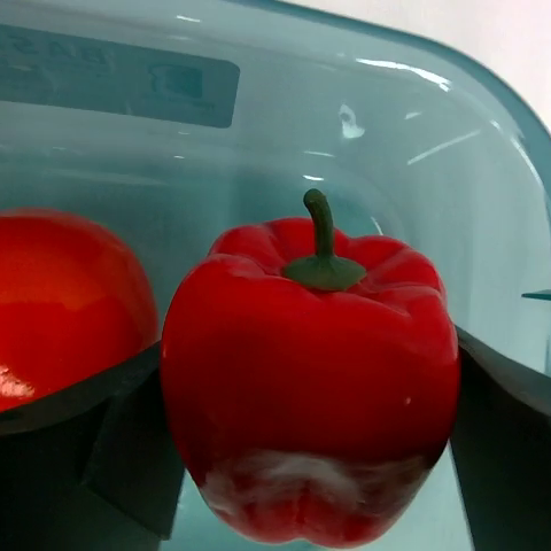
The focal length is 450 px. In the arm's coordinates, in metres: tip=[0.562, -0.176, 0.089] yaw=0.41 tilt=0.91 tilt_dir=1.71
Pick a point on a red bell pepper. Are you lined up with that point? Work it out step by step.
Red bell pepper: at (310, 344)
Going straight down, the gripper lands at: (318, 333)
Error right in the picture ≈ -0.020 m
Error up in the picture ≈ 0.007 m, ignoring height (the point only appears below the landing spot because of the viewpoint)
Picture right, in the arm's axes = (cos(yaw), sin(yaw)) = (cos(0.41), sin(0.41)) = (0.917, 0.399)
Picture up, in the arm's axes = (-sin(yaw), cos(yaw)) = (-0.399, 0.917)
Move = error right * picture right + error up * picture up = -0.020 * (0.917, 0.399) + 0.007 * (-0.399, 0.917) = (-0.021, -0.002) m
Target = tip + move = (0.562, -0.176) + (-0.021, -0.002) = (0.541, -0.178) m
Length of the move = sqrt((-0.021)^2 + (-0.002)^2) = 0.021 m
Lined up (within 0.02 m)? 0.021 >= 0.02, so no
